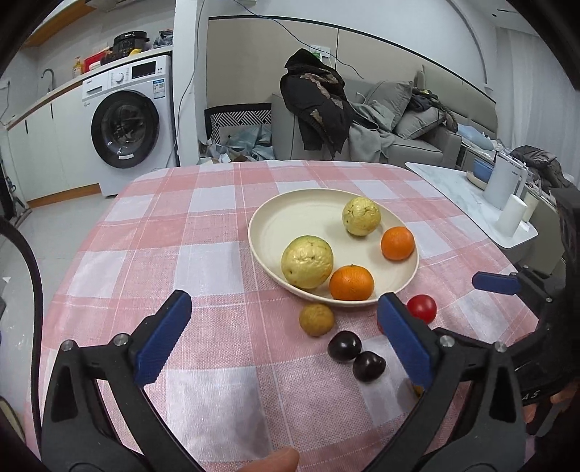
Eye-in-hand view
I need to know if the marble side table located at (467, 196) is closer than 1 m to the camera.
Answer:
yes
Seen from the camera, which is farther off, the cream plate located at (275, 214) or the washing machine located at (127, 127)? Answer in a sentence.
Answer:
The washing machine is farther.
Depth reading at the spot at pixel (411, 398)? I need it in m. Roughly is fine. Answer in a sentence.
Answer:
I'd estimate 0.12 m.
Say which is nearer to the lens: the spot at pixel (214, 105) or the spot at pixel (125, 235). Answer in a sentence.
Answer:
The spot at pixel (125, 235) is closest.
